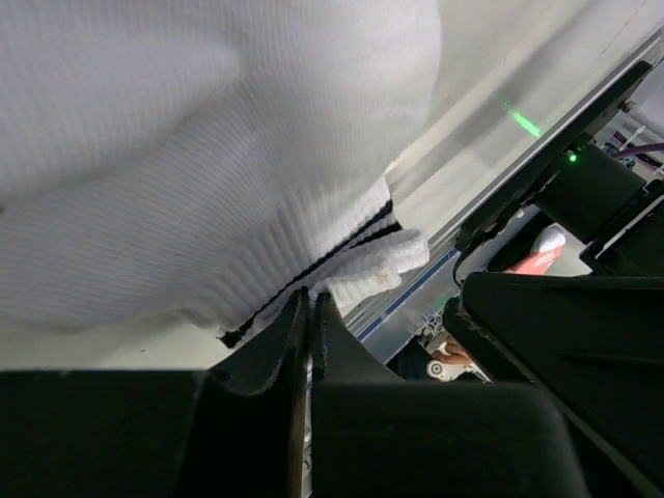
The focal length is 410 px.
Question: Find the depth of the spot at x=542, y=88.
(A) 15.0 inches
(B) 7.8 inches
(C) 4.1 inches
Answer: (B)

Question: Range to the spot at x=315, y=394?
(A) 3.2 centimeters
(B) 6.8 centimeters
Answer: (A)

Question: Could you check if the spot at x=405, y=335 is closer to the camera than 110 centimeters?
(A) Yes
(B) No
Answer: (A)

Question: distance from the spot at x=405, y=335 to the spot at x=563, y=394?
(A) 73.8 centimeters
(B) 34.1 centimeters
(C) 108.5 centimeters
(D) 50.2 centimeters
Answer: (D)

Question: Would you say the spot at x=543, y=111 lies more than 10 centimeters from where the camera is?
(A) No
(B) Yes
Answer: (B)

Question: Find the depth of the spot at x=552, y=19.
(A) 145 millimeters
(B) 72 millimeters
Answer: (A)

